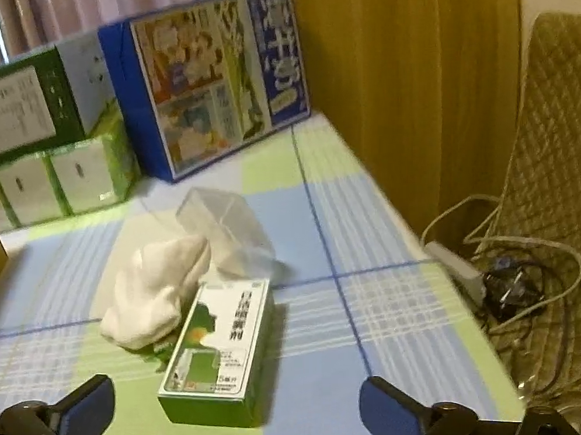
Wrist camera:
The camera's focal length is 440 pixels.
longest extent of the white cloth at column 157, row 282: 3.8 inches
nearer to lens (the cardboard box at column 206, row 77 / the white cloth at column 157, row 282): The white cloth
Distance (the white cloth at column 157, row 282, the cardboard box at column 206, row 77): 13.3 inches
